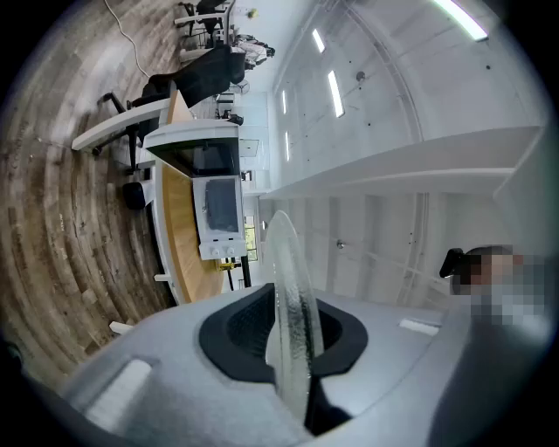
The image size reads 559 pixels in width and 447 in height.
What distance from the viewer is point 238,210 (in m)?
0.65

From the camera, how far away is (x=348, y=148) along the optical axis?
8.362ft

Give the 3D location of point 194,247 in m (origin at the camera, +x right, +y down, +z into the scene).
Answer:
(-0.409, 0.130, 0.562)

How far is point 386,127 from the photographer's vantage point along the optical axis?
1.67 m

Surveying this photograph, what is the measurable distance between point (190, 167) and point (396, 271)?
112.86 inches

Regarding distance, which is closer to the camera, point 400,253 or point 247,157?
point 400,253

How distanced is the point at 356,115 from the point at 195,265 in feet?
11.60

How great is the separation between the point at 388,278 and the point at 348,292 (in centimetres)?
117.7

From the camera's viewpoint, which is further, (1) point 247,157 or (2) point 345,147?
(1) point 247,157

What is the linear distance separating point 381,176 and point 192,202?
139.8 centimetres

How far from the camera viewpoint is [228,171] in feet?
1.78

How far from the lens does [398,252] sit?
5.596 ft

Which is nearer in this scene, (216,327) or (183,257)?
(216,327)

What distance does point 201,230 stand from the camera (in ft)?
2.00

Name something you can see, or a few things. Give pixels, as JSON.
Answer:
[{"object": "plate", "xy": [286, 289]}]

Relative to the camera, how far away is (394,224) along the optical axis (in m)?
1.76

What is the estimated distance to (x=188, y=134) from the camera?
23.1cm

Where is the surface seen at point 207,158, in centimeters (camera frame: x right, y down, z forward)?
(-22.8, -19.7, 36.4)
